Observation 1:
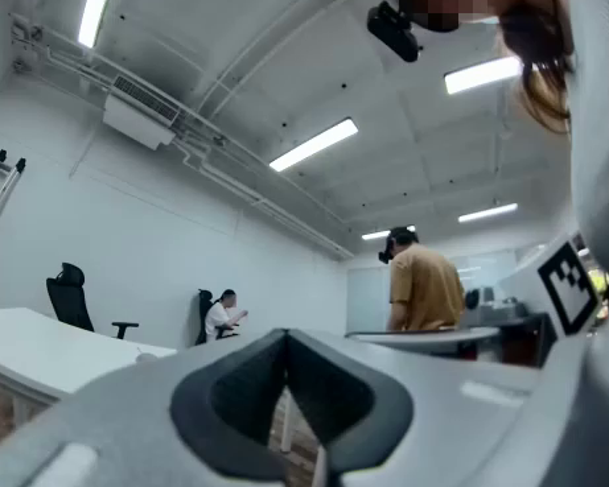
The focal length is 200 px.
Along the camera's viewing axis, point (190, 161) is 2.28 meters out.
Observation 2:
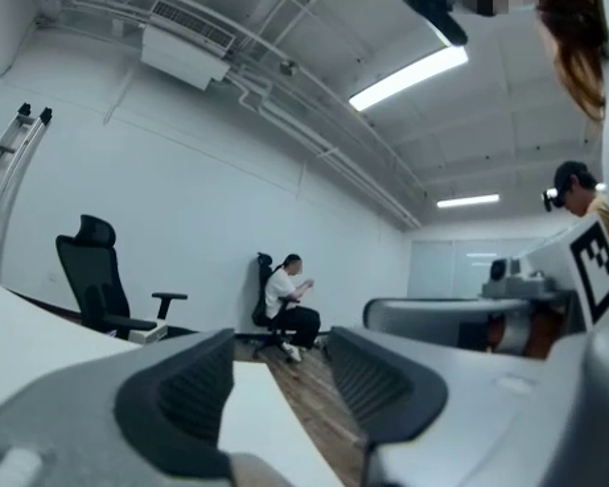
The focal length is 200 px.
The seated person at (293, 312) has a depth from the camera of 1.96 meters.
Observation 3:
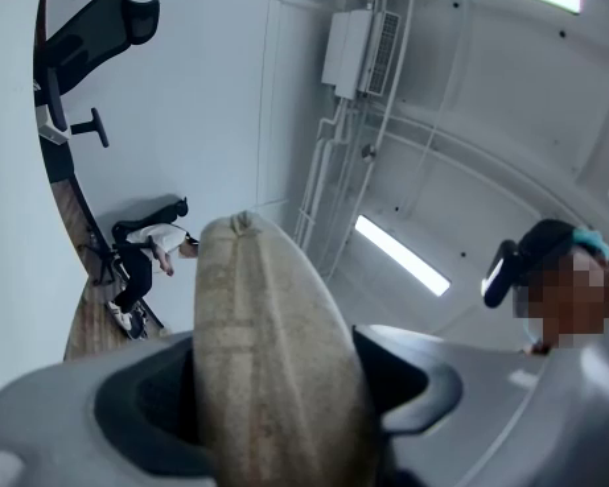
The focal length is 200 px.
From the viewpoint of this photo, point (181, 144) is 1.54 meters away.
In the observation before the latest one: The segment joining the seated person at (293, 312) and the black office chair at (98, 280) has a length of 1.65 meters.
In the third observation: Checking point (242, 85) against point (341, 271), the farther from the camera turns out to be point (341, 271).
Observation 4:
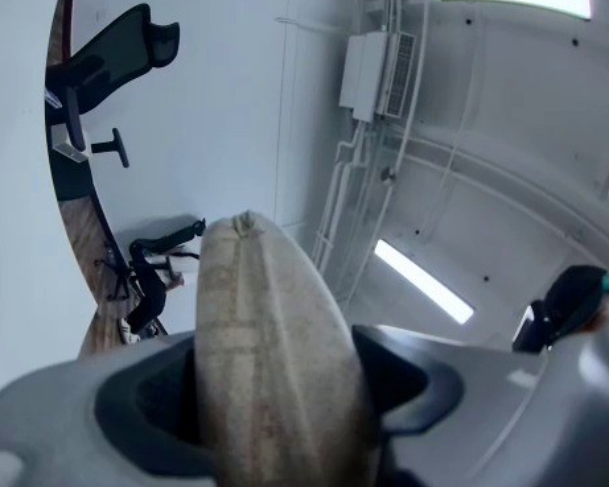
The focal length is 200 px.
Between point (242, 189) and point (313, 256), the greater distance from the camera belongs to point (313, 256).
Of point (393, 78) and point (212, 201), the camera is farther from point (212, 201).
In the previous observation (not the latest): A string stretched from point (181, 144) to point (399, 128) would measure 2.38 meters.
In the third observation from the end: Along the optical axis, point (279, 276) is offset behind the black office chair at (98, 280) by 1.23 meters.
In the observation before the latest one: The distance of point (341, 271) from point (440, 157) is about 2.68 meters.
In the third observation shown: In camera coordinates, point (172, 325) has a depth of 2.87 meters.
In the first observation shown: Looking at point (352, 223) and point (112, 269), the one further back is point (352, 223).
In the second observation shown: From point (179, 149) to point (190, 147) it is 0.14 meters.
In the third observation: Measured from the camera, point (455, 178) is 1.86 meters away.
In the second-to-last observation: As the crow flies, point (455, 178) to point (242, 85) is 2.41 meters.
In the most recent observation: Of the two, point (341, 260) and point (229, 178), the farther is point (341, 260).
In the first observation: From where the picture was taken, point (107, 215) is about 1.64 meters away.
